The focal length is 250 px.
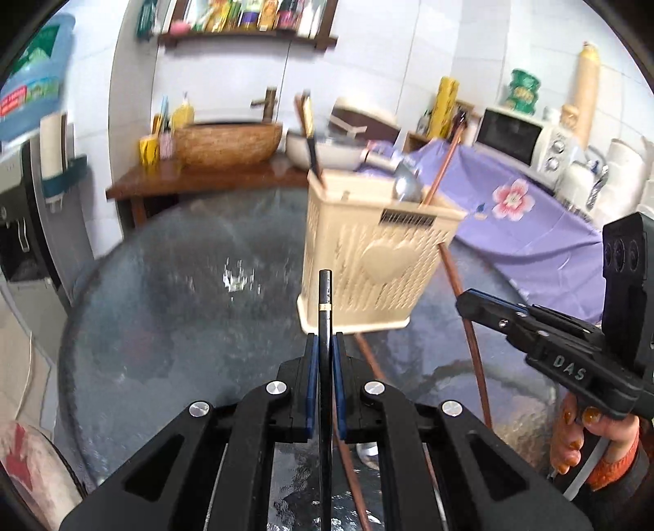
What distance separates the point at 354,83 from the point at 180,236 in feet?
3.547

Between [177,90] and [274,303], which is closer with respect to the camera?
[274,303]

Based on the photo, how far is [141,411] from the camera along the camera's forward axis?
15.5cm

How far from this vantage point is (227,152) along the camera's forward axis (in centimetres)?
63.6

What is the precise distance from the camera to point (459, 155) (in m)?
0.863

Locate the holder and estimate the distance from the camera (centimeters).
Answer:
(370, 261), 21.8 centimeters

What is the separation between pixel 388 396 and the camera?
7.4 cm

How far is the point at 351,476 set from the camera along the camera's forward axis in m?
0.150

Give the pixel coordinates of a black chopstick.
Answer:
(324, 302)

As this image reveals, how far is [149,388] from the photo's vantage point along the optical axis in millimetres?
176

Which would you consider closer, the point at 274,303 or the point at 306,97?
the point at 306,97

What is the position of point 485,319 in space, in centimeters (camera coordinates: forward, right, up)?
(13.9, 10.4, -2.9)

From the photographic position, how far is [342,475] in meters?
0.153

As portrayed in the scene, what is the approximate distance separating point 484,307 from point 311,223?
0.156m

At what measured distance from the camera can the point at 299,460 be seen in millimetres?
161

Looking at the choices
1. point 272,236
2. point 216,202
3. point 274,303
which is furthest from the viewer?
point 216,202

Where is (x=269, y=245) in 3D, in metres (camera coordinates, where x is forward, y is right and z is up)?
(0.401, -0.094, 0.049)

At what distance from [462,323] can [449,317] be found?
0.022 meters

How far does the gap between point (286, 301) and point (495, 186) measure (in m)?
0.858
